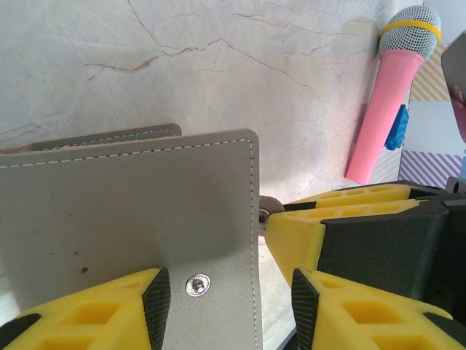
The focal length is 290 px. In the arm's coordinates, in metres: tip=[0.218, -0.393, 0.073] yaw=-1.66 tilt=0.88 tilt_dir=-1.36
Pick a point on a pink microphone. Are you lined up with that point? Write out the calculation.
Pink microphone: at (389, 109)
Going straight down, the gripper lands at: (208, 272)
Offset right in the image ~ 0.253 m
Offset up in the image ~ 0.055 m
Image right, in the arm's axes = (cos(yaw), sin(yaw)) = (cos(-1.66), sin(-1.66)) = (-0.089, -0.996)
Image up, in the arm's axes = (-sin(yaw), cos(yaw)) = (0.996, -0.089)
Move = offset right * image right + offset up * image up = 0.253 * (-0.089, -0.996) + 0.055 * (0.996, -0.089) = (0.032, -0.257) m
Target = tip + move = (0.218, -0.393) + (0.032, -0.257) = (0.250, -0.650) m
Distance to move = sqrt(0.032**2 + (-0.257)**2) = 0.259 m
Lined up (within 0.02 m)? 0.259 >= 0.02, so no
